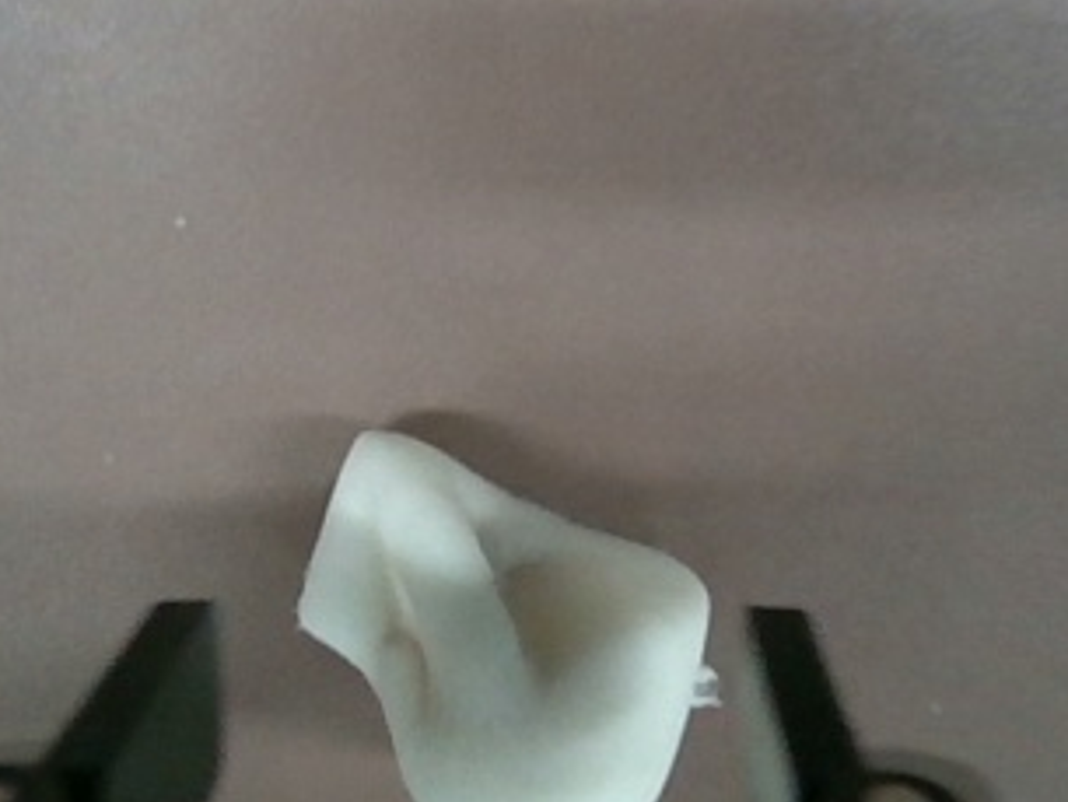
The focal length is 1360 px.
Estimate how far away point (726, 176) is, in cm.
20.3
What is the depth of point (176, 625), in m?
0.150
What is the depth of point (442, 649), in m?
0.183
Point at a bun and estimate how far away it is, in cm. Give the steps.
Position in the image: (498, 684)
Endpoints: (307, 582), (676, 752)
Apparent size = sqrt((676 - 307)^2 + (752 - 582)^2) = 406 px
Real size: about 5.7 cm
Depth = focal length * real size / apparent size = 1360 * 5.7 / 406 = 19.1 cm
